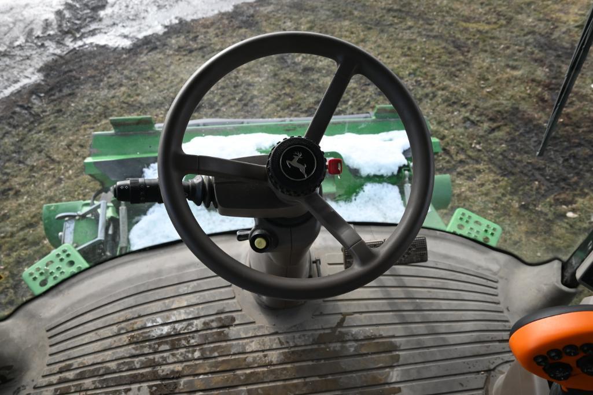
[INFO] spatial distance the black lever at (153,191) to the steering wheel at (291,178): 233 mm.
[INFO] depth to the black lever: 1137 mm.
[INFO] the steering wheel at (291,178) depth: 1056 mm.
